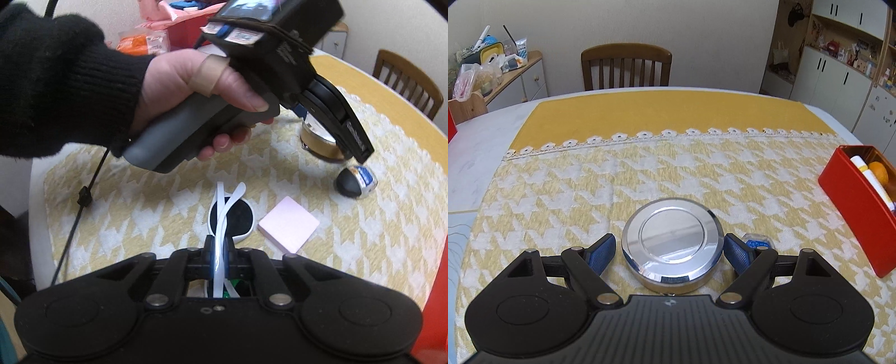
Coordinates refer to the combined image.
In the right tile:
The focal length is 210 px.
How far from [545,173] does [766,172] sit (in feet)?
0.911

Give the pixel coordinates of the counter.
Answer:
[473, 148]

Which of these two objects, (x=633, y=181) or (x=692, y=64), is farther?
(x=692, y=64)

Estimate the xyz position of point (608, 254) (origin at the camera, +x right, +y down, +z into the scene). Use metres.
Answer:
(-0.042, 0.046, 0.132)

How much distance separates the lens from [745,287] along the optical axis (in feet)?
0.210

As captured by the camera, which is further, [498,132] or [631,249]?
[498,132]

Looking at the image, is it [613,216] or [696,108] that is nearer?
[613,216]

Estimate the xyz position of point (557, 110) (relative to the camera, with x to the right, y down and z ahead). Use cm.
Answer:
(-20.6, -14.0, 32.9)

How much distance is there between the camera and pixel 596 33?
75.5 cm

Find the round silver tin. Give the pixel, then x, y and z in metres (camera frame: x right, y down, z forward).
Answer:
(672, 244), at (0.002, 0.040, 0.143)

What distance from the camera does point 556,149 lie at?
0.252 meters

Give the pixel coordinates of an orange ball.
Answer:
(879, 171)

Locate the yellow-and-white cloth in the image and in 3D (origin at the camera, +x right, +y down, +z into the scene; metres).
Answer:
[644, 173], at (-0.029, -0.014, 0.232)

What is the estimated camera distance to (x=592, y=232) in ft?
0.574

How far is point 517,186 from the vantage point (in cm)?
20.1

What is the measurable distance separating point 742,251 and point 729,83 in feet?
4.128

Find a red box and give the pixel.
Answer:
(854, 213)

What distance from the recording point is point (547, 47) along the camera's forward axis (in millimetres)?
717

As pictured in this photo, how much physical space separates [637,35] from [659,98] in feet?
2.415

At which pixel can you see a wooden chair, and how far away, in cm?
[626,51], 80.0 cm

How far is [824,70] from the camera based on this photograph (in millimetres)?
1529

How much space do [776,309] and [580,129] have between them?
31.6 cm

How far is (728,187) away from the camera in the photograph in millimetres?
228
